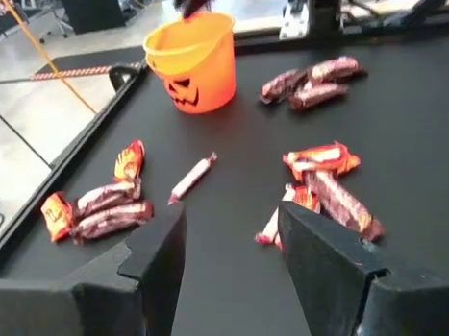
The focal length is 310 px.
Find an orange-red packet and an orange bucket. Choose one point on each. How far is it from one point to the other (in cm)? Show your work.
Orange-red packet: pixel (129, 161), depth ≈ 43.7 cm
Orange bucket: pixel (178, 57), depth ≈ 44.2 cm
Offset across the image ≈ 16.4 cm
Depth offset = 44.2 - 43.7 = 0.5 cm
Distance = sqrt(offset across the image^2 + depth offset^2) = sqrt(16.4^2 + 0.5^2) = 16.4 cm
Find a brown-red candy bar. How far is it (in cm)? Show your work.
Pixel: (345, 209)
Edges: (309, 172), (376, 239)
Span in pixels = sqrt((376 - 309)^2 + (239 - 172)^2) = 95 px
True span ≈ 9.1 cm
Distance = focal length * true span / span in pixels = 310 * 9.1 / 95 = 29.7 cm
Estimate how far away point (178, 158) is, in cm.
44.8
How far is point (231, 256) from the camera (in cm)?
31.5
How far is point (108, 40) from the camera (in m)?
3.732
